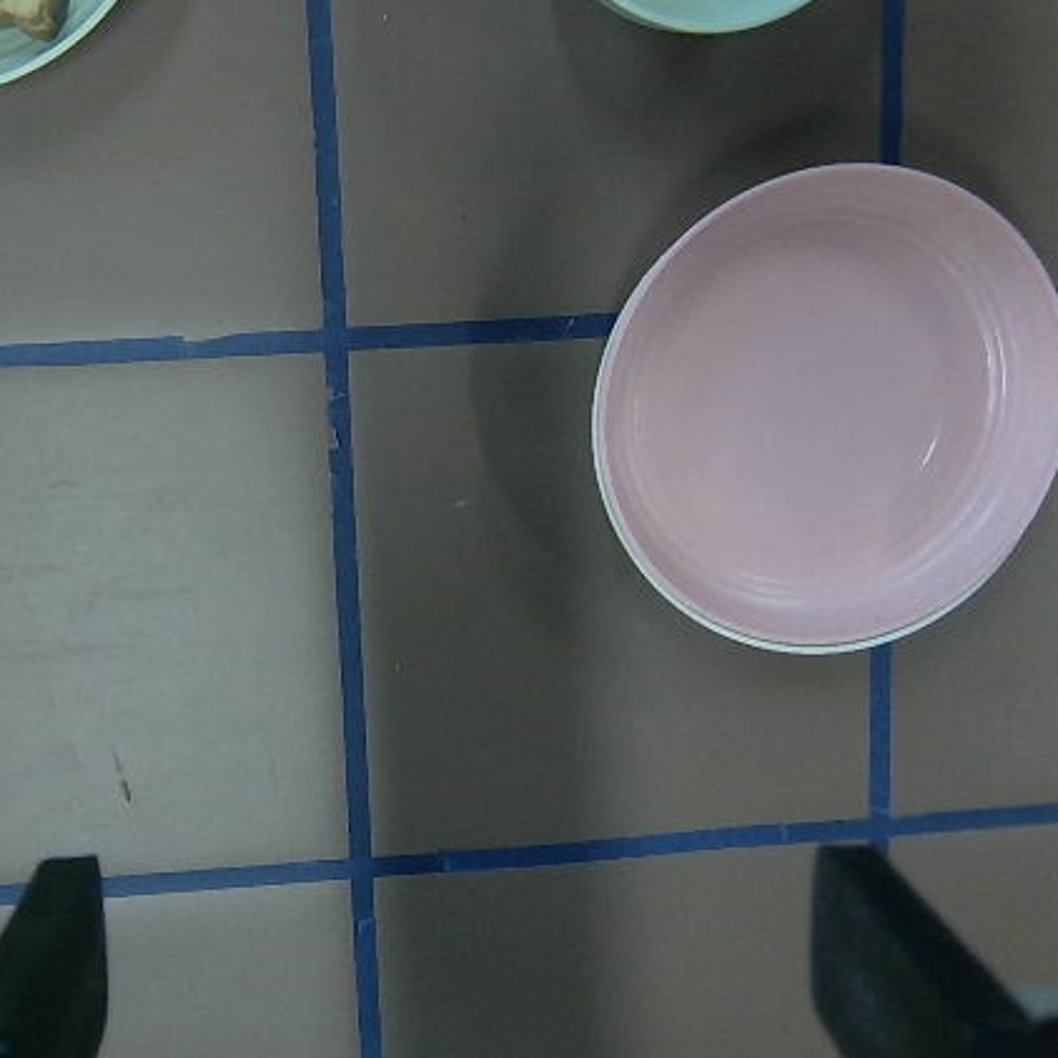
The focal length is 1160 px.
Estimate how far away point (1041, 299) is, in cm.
48.0
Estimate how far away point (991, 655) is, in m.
0.535
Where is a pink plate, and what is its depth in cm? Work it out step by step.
Position in the image: (836, 394)
Opposite edges: (656, 586), (1012, 229)
Size in the image = √((1012 - 656)² + (586 - 229)²) = 504 px
Actual size ≈ 20.4 cm
Distance = focal length × actual size / size in the image = 1160 × 20.4 / 504 = 47.0 cm
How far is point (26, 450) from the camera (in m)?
0.498
